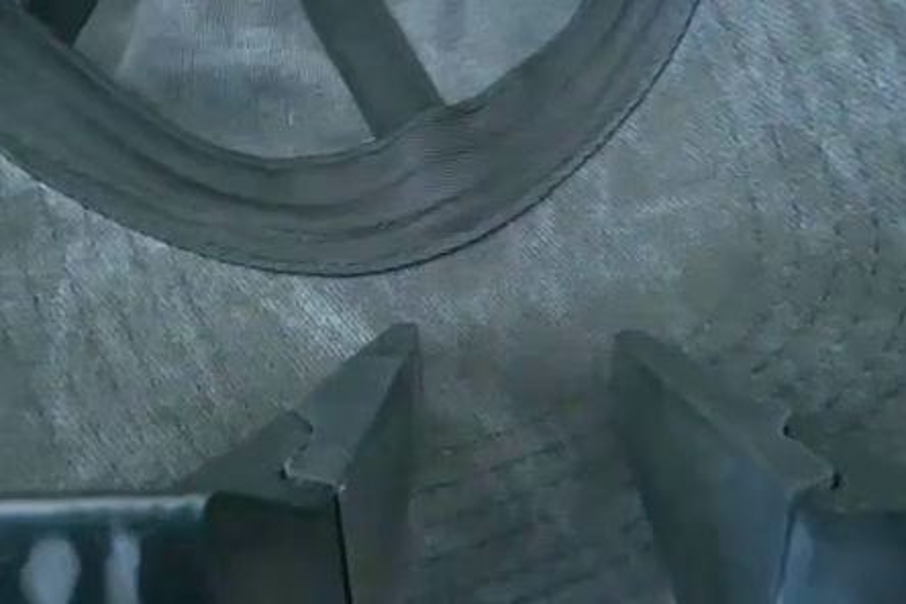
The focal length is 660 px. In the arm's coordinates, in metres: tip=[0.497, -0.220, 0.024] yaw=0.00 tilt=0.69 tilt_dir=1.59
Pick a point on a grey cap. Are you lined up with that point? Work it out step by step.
Grey cap: at (478, 278)
Spot straight below the gripper: (523, 358)
Gap right in the image: about -0.007 m
Gap up in the image: about 0.012 m
Image right, in the arm's axes = (cos(yaw), sin(yaw)) = (cos(0.00), sin(0.00)) = (1.000, 0.000)
Image up, in the arm's axes = (-sin(yaw), cos(yaw)) = (0.000, 1.000)
Move = gap right * image right + gap up * image up = -0.007 * (1.000, 0.000) + 0.012 * (0.000, 1.000) = (-0.007, 0.012) m
New position = tip + move = (0.497, -0.220) + (-0.007, 0.012) = (0.490, -0.208) m
Distance to move = sqrt((-0.007)^2 + 0.012^2) = 0.014 m
Lined up (within 0.02 m)? 0.014 < 0.02, so yes
